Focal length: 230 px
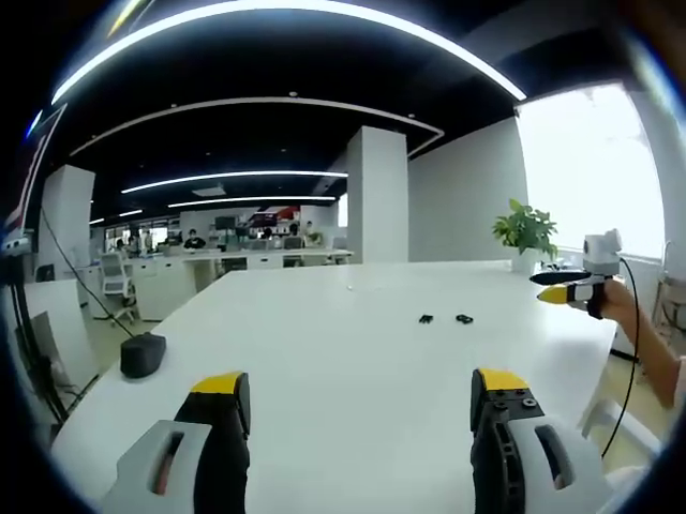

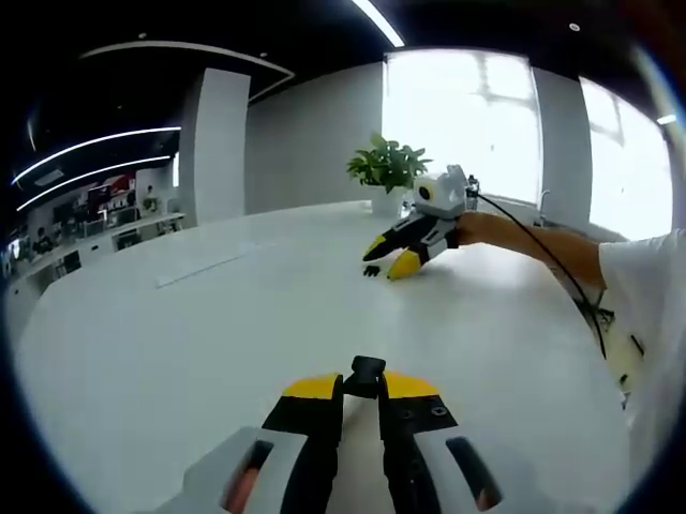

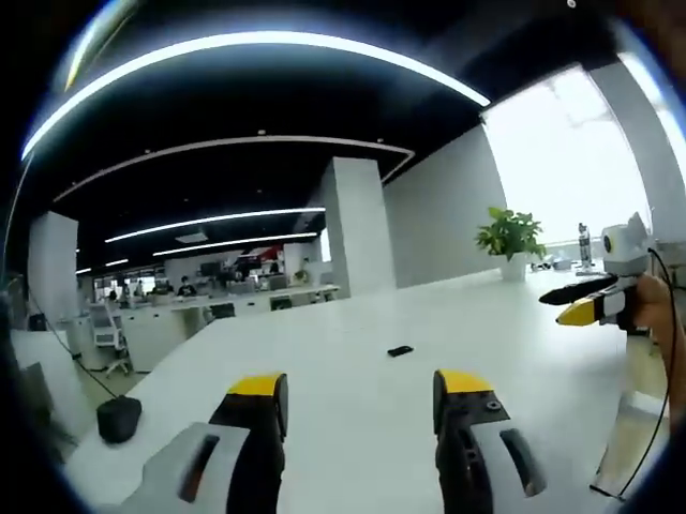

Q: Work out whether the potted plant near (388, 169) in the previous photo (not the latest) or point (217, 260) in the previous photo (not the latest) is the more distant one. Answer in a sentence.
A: Checking the potted plant near (388, 169) in the previous photo (not the latest) against point (217, 260) in the previous photo (not the latest), the farther from the camera turns out to be the potted plant near (388, 169) in the previous photo (not the latest).
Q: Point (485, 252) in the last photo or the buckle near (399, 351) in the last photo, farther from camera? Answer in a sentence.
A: Between point (485, 252) in the last photo and the buckle near (399, 351) in the last photo, the one lying at greater depth is point (485, 252) in the last photo.
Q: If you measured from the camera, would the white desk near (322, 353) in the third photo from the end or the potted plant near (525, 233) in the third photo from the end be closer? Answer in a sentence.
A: Between the white desk near (322, 353) in the third photo from the end and the potted plant near (525, 233) in the third photo from the end, the one closer to the camera is the white desk.
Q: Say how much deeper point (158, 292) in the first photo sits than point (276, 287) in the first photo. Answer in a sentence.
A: Along the optical axis, point (158, 292) in the first photo lies beyond point (276, 287) in the first photo by 109.0 cm.
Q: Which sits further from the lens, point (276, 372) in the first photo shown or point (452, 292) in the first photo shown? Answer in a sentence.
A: For point (452, 292) in the first photo shown versus point (276, 372) in the first photo shown, the deeper object is point (452, 292) in the first photo shown.
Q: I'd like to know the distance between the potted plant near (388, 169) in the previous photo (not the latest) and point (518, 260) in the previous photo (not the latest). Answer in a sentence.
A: The 3D distance between the potted plant near (388, 169) in the previous photo (not the latest) and point (518, 260) in the previous photo (not the latest) comes to 63.5 cm.
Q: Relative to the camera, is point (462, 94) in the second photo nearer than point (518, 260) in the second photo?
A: no
